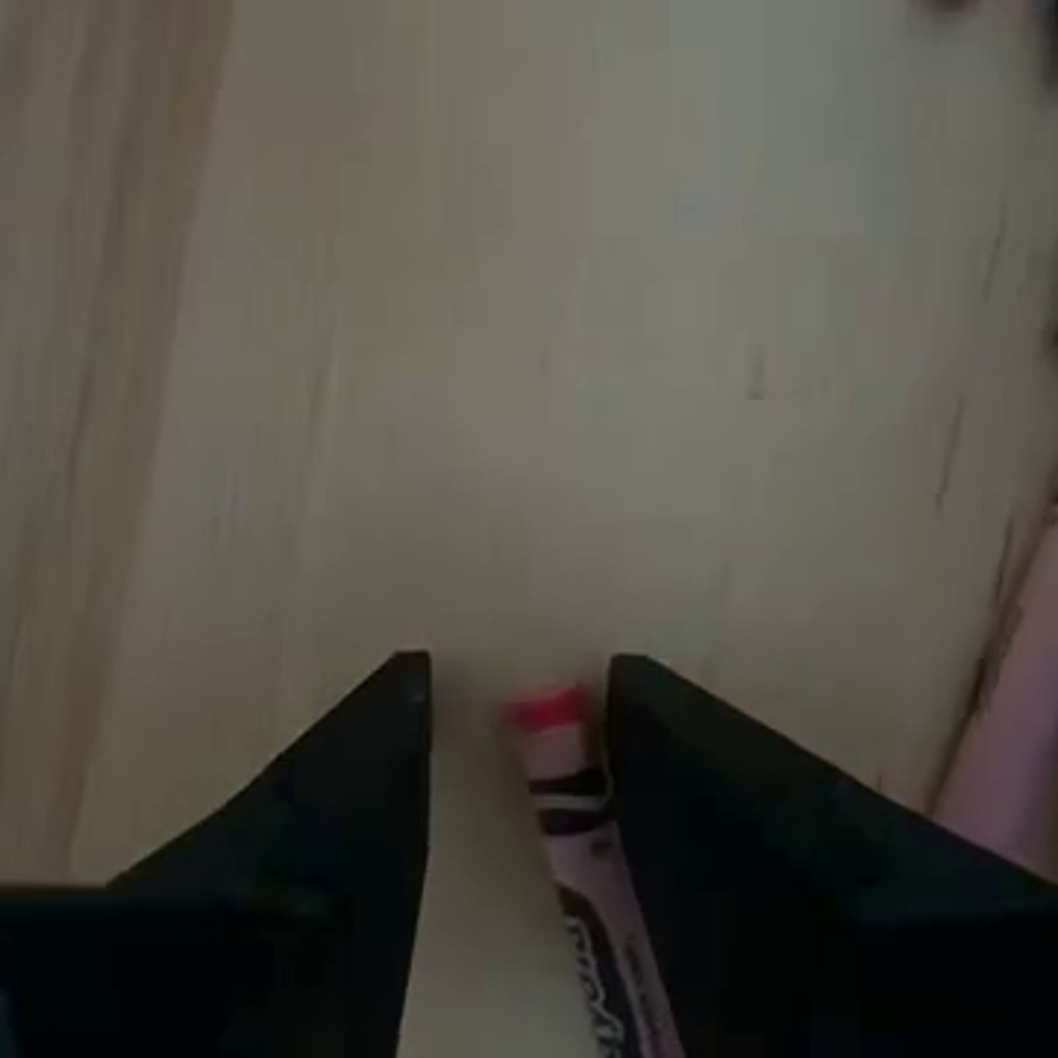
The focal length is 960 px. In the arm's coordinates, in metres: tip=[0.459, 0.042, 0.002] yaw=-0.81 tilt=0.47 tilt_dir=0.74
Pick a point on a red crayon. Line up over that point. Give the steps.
Red crayon: at (568, 839)
Going straight down, the gripper lands at: (529, 703)
Offset right in the image ≈ 0.003 m
Offset up in the image ≈ -0.014 m
Image right, in the arm's axes = (cos(yaw), sin(yaw)) = (cos(-0.81), sin(-0.81)) = (0.689, -0.724)
Image up, in the arm's axes = (-sin(yaw), cos(yaw)) = (0.724, 0.689)
Move = offset right × image right + offset up × image up = 0.003 × (0.689, -0.724) + (-0.014) × (0.724, 0.689) = (-0.008, -0.012) m
New position = tip + move = (0.459, 0.042) + (-0.008, -0.012) = (0.451, 0.030) m
Length of the move = √((-0.008)² + (-0.012)²) = 0.014 m
Lined up already (within 0.02 m)? 0.014 < 0.02, so yes
